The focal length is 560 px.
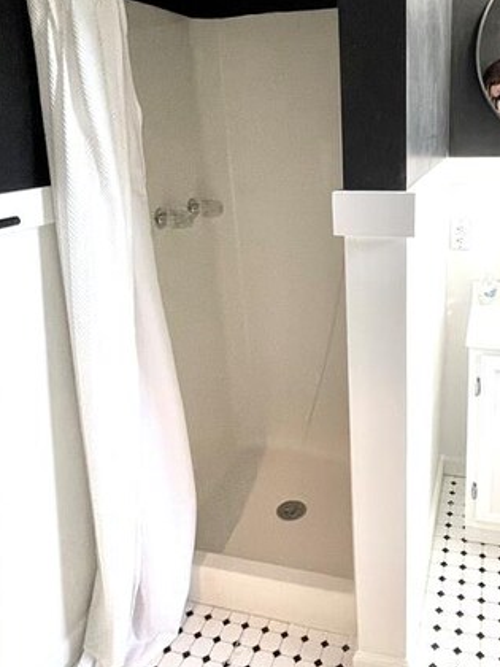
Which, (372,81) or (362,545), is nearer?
(372,81)

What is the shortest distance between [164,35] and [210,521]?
1799 mm

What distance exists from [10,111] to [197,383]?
4.18ft

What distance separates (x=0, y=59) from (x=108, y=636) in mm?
1527

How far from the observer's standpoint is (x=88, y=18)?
1.35 m

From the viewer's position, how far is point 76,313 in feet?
5.00

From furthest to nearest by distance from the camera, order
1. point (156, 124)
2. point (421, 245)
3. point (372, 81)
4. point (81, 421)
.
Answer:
point (156, 124)
point (81, 421)
point (421, 245)
point (372, 81)

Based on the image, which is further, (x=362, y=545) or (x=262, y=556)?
(x=262, y=556)

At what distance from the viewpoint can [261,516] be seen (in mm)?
2271

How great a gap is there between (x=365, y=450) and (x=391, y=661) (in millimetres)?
634

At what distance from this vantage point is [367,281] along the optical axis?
1.24 metres

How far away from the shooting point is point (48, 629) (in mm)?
1747

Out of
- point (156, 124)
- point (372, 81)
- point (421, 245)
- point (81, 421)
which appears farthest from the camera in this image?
point (156, 124)

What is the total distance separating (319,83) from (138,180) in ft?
2.96

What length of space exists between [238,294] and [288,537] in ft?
3.31

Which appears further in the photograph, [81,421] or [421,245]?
[81,421]

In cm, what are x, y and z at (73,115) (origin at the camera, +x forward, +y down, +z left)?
(139, -52, 41)

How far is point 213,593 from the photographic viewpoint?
6.43ft

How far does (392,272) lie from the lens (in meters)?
1.21

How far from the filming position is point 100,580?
67.8 inches

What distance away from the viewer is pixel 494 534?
1992 mm

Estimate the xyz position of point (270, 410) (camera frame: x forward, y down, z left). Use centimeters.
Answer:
(264, 34, -11)

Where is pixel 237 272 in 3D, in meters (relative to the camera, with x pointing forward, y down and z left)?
(2.50, -0.28, 0.04)
